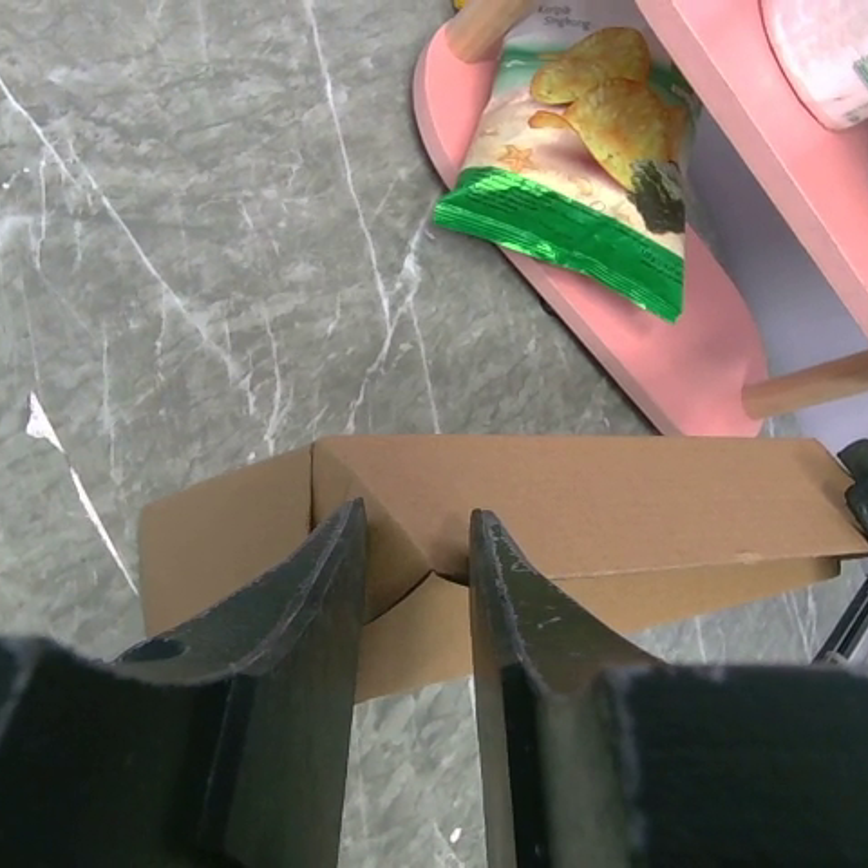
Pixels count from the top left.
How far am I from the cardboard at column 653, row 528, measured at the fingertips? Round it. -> 9cm
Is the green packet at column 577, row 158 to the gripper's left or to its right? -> right
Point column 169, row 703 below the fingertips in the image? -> yes
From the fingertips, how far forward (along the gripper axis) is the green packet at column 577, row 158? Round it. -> 32cm
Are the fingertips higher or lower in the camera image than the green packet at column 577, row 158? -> lower
